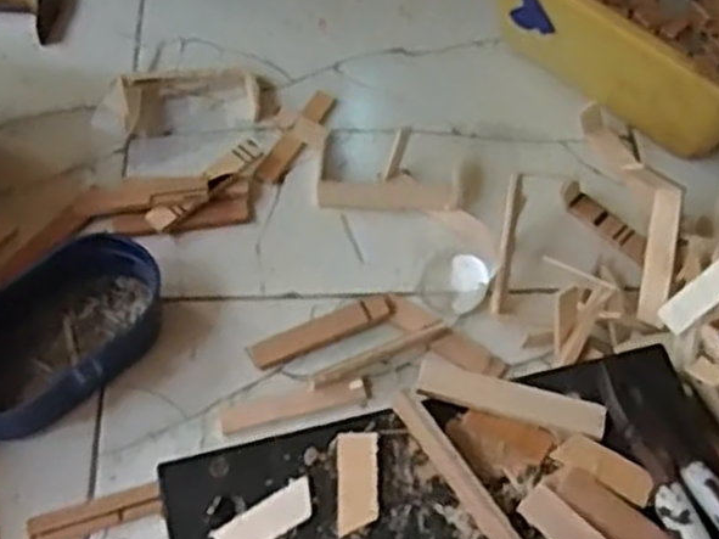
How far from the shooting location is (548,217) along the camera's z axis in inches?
28.03

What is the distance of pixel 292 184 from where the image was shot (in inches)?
28.56

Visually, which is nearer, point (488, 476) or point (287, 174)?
point (488, 476)

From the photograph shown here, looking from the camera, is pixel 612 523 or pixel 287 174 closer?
pixel 612 523

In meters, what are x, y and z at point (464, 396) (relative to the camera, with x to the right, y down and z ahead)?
(0.054, 0.066, 0.502)

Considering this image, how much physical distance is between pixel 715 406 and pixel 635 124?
0.277 m

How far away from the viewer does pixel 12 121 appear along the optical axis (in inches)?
29.82

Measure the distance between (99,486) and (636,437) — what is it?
333mm

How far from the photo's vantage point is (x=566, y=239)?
2.311 feet

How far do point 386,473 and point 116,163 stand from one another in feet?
1.219

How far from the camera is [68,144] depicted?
743 mm

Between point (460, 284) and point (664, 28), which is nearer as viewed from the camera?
point (460, 284)

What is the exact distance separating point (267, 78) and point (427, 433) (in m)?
0.392

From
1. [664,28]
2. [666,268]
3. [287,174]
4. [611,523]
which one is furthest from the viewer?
[664,28]

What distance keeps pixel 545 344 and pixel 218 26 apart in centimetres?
38.8

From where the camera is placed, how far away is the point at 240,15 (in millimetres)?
816

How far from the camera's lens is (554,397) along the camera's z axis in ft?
1.659

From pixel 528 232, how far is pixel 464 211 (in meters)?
0.050

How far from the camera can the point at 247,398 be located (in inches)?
25.23

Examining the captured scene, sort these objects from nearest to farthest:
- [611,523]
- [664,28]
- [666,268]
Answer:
[611,523] → [666,268] → [664,28]

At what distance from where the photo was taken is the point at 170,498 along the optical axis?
0.472 m

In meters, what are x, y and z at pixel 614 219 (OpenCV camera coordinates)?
(0.189, -0.037, 0.712)

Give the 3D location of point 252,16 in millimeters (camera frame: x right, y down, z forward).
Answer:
(-90, -212, 815)
